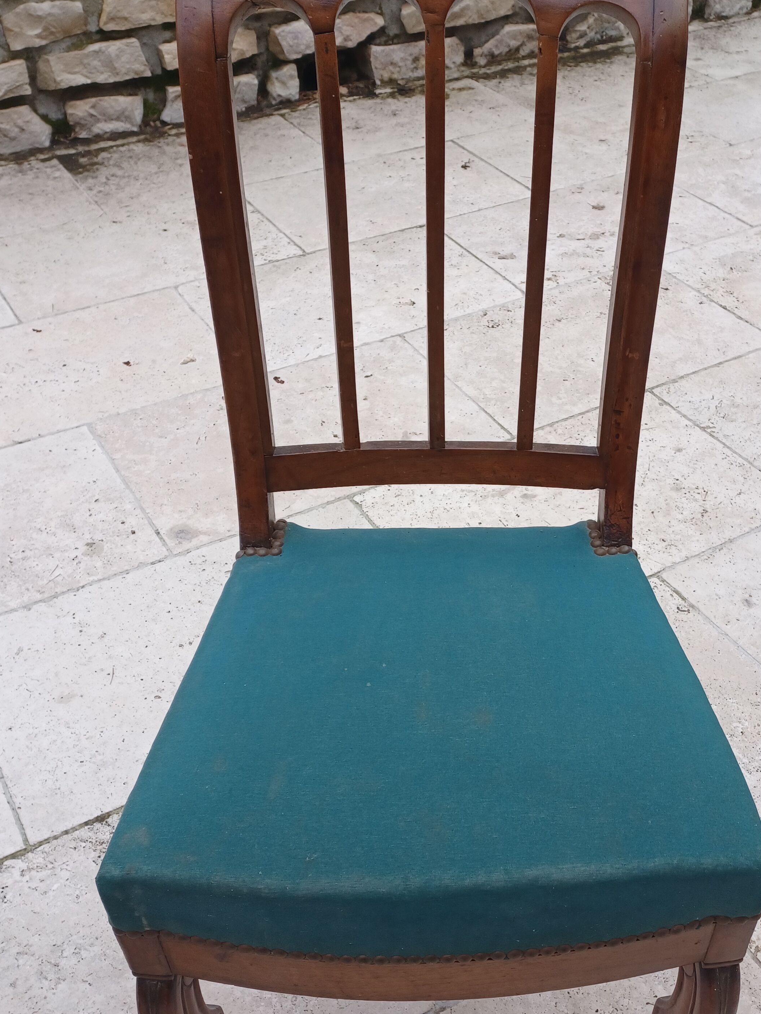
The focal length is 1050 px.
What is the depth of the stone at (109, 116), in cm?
280.6
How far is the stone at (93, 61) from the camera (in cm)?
272.2
